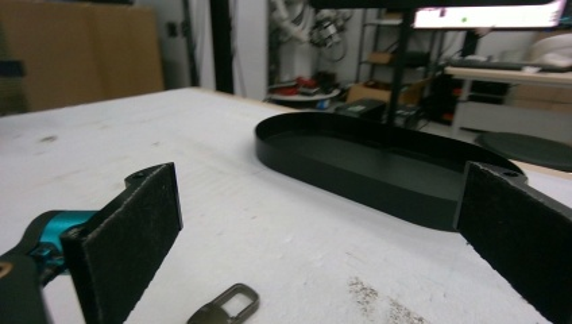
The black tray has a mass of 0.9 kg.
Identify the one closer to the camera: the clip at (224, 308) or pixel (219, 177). the clip at (224, 308)
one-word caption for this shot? Workbench
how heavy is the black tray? 0.9 kg
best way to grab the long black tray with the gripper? pinch its thin rim
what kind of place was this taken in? a cluttered lab or workshop
